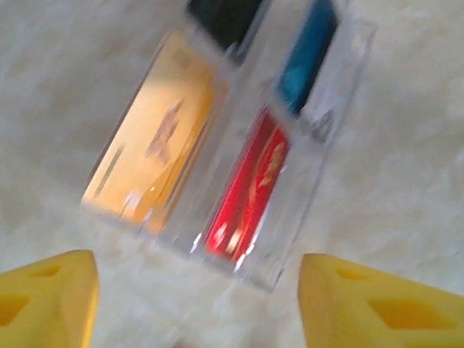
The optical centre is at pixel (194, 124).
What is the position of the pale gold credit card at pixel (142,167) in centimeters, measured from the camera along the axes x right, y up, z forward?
(-2.6, -2.2, 20.5)
